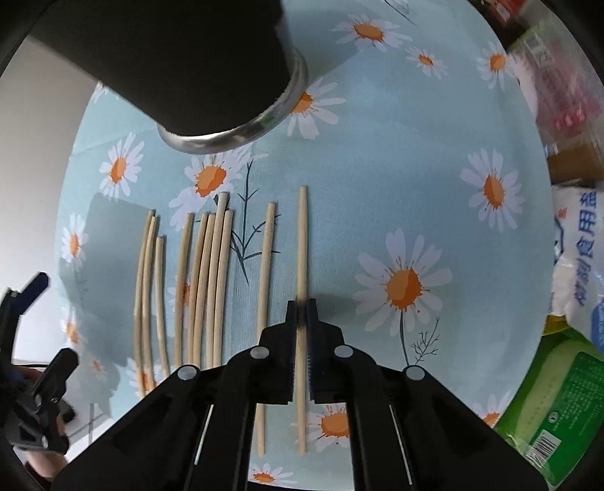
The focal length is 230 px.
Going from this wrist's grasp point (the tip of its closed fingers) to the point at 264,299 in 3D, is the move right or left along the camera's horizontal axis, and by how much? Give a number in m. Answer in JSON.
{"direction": "left", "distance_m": 0.022}

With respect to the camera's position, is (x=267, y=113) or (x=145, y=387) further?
(x=145, y=387)

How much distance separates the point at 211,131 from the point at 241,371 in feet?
0.418

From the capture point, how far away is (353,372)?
0.069 metres

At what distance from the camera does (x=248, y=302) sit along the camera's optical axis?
0.132 meters

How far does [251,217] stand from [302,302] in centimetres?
5.6

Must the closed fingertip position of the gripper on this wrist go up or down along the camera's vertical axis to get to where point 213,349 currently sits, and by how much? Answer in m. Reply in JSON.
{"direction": "down", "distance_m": 0.028}

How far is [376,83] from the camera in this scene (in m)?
0.121

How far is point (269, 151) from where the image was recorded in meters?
0.129

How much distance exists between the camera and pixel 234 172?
131 millimetres

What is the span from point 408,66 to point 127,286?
0.897 feet

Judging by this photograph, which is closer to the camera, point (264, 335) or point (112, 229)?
point (264, 335)

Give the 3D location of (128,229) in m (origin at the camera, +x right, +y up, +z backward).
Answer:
(-0.130, 0.016, -0.141)

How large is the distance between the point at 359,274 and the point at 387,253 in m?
0.020

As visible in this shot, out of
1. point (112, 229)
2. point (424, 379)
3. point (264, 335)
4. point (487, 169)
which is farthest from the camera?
point (112, 229)

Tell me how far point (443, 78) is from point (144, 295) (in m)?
0.278

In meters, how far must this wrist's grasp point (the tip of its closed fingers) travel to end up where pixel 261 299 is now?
0.025

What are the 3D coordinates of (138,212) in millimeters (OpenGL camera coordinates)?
(-119, 28, -140)

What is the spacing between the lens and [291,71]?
0.113m

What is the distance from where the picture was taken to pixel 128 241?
0.141 metres

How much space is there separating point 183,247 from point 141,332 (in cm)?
8.3

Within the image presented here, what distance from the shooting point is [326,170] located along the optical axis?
0.414ft

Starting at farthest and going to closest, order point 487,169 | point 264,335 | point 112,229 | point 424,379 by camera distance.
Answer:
point 112,229 > point 487,169 > point 264,335 > point 424,379

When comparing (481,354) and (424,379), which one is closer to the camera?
(424,379)

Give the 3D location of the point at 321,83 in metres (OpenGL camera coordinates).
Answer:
(0.015, 0.111, -0.125)

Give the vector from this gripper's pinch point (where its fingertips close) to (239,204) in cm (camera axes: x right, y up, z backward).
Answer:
(-3.6, 6.4, -0.2)

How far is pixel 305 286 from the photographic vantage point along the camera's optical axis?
0.421 ft
